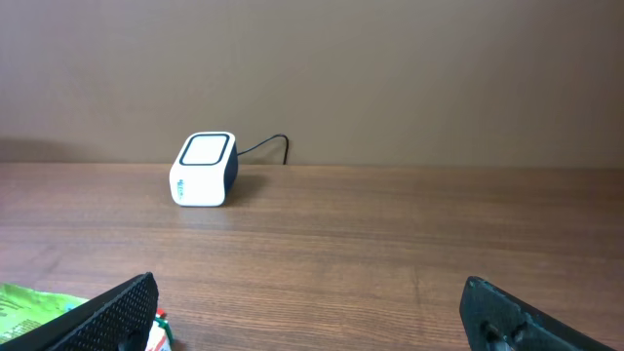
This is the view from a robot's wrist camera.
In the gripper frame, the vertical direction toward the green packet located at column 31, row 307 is down.
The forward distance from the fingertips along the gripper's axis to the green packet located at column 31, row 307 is 15.1 centimeters.
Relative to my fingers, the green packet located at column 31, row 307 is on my left.
